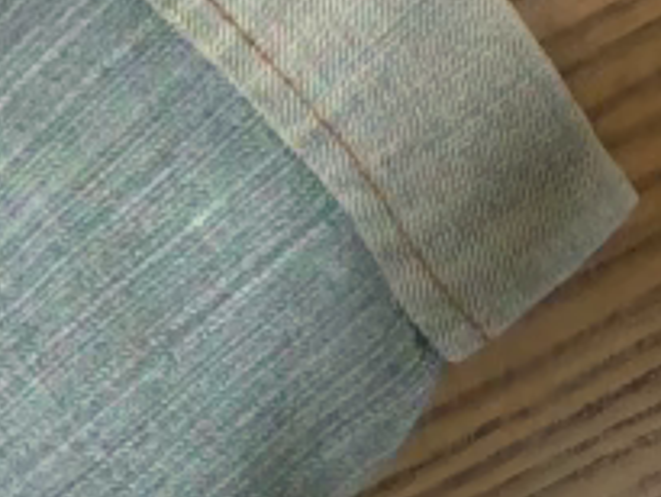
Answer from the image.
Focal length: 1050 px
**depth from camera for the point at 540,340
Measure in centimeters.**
14.9 cm.

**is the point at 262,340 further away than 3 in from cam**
Yep.

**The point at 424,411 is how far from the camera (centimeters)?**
15.2 cm.

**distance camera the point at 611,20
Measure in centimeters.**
14.0 cm.

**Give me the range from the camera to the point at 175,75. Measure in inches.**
5.8 in.

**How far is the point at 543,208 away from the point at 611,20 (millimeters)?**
27 mm.

